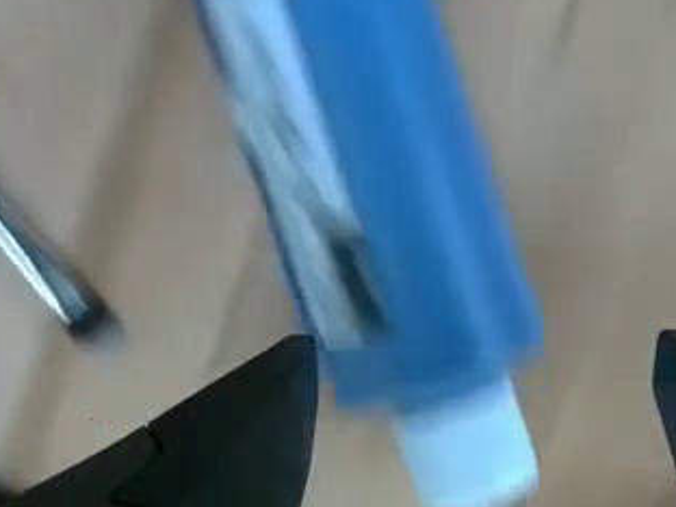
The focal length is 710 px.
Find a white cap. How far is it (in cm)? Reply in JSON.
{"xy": [462, 462], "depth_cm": 14.2}
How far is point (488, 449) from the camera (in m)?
0.142
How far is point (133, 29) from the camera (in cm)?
17.7
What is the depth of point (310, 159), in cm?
13.1
